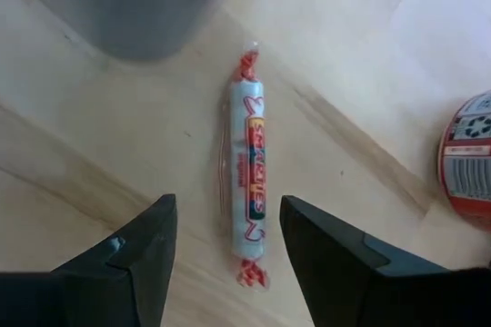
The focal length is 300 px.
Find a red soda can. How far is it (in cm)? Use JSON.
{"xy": [474, 163], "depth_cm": 11.8}
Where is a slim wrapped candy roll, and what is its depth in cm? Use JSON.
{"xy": [246, 163], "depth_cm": 10.8}
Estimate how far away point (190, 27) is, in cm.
10.9
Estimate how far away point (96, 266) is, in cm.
5.9
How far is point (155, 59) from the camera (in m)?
0.107
